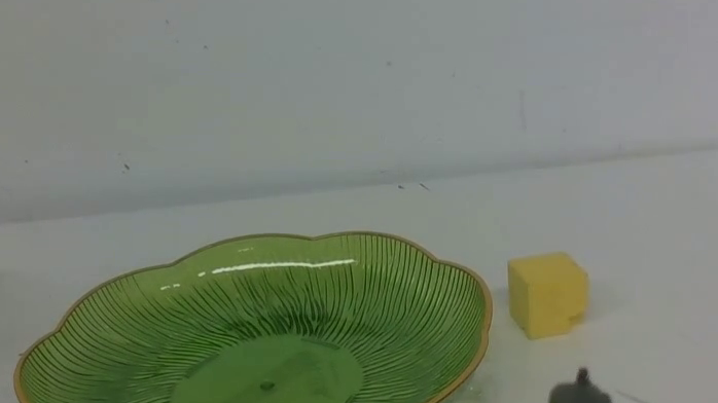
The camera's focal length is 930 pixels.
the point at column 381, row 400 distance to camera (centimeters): 48
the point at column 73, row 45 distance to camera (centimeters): 76
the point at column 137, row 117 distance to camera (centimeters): 78
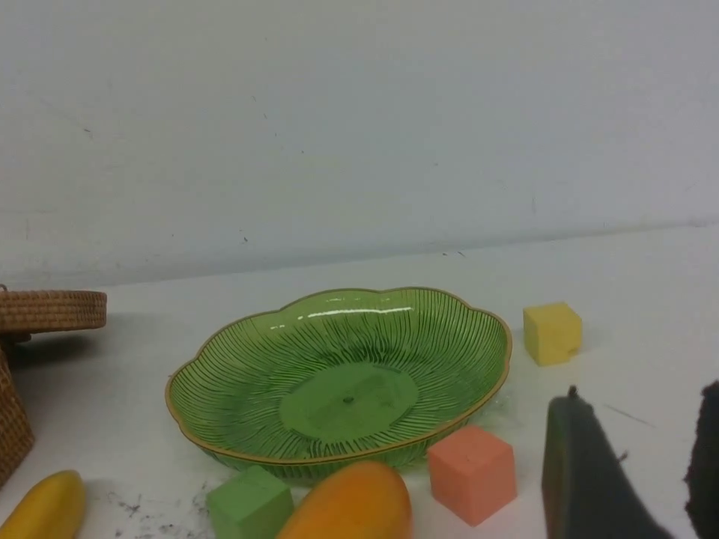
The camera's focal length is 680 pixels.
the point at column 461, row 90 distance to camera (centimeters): 72
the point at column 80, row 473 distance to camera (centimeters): 48
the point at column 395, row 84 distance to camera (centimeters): 72
